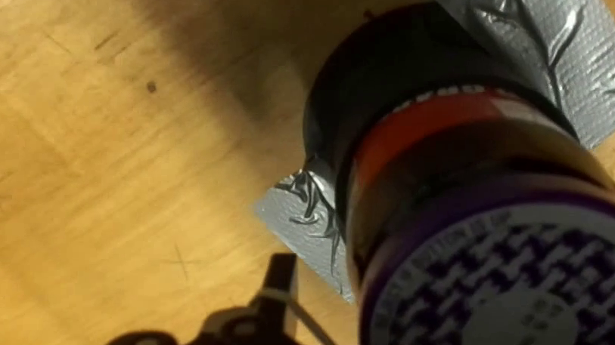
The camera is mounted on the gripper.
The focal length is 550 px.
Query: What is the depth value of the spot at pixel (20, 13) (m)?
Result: 0.231
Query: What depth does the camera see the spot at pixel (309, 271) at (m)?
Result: 0.273
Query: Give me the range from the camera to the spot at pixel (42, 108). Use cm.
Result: 24.6
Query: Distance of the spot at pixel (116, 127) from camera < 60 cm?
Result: Yes.
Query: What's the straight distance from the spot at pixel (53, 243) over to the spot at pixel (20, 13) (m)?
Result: 0.107
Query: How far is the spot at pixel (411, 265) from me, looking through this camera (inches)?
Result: 4.4
